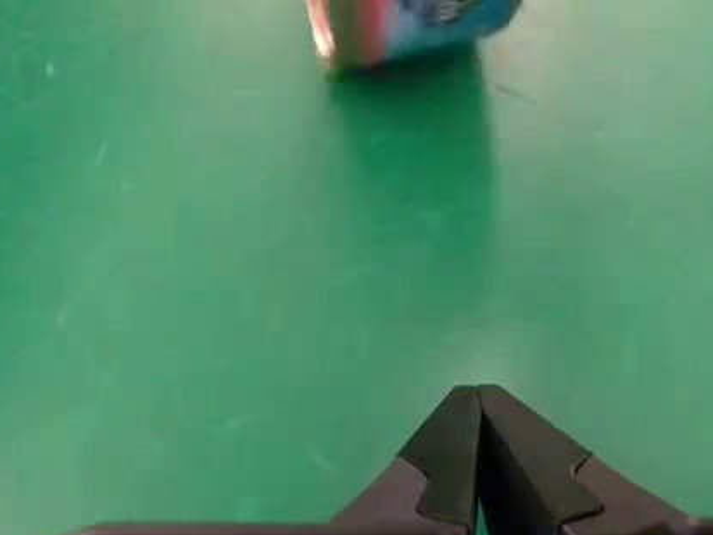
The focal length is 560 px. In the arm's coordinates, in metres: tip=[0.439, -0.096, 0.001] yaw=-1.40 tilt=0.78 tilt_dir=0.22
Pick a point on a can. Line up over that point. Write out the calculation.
Can: at (370, 33)
Where the gripper would land: (482, 415)
Error right in the picture: about -0.024 m
Error up in the picture: about 0.087 m
Picture right, in the arm's axes = (cos(yaw), sin(yaw)) = (cos(-1.40), sin(-1.40)) = (0.170, -0.985)
Picture up, in the arm's axes = (-sin(yaw), cos(yaw)) = (0.985, 0.170)
Move = error right * picture right + error up * picture up = -0.024 * (0.170, -0.985) + 0.087 * (0.985, 0.170) = (0.082, 0.038) m
Target = tip + move = (0.439, -0.096) + (0.082, 0.038) = (0.521, -0.058) m
Distance to move = sqrt(0.082^2 + 0.038^2) = 0.090 m
Lined up before the move (within 0.02 m)? 0.090 >= 0.02, so no
